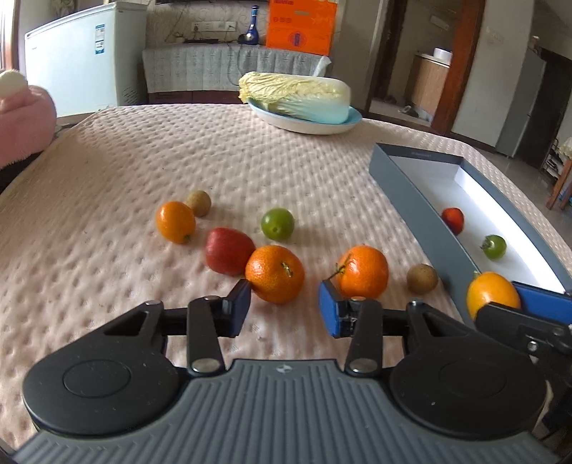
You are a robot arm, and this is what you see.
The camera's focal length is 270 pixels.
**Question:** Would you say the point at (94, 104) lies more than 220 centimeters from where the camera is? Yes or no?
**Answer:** No

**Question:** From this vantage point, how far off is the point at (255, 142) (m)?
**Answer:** 0.361 meters

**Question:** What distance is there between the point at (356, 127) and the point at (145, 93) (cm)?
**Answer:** 184.7 centimeters

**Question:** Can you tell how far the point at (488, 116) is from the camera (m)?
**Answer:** 2.114 meters

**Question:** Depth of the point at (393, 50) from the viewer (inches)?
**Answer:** 106.0 inches

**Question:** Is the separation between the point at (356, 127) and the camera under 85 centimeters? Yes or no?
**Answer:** Yes

